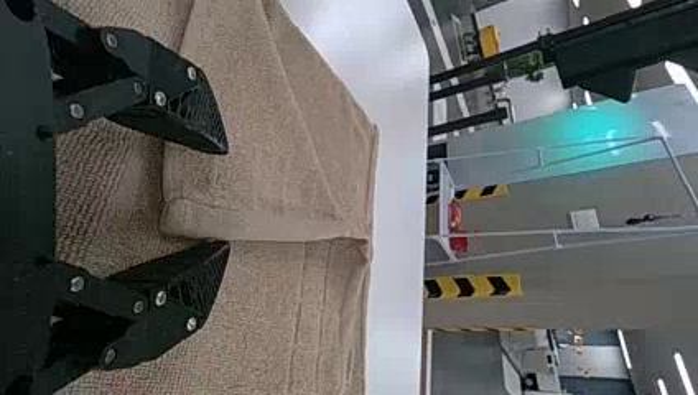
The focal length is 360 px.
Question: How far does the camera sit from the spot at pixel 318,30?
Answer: 0.37 meters

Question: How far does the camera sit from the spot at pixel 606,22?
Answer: 1.67 meters

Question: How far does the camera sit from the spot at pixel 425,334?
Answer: 2.86 meters

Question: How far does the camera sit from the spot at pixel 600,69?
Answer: 1.72 meters

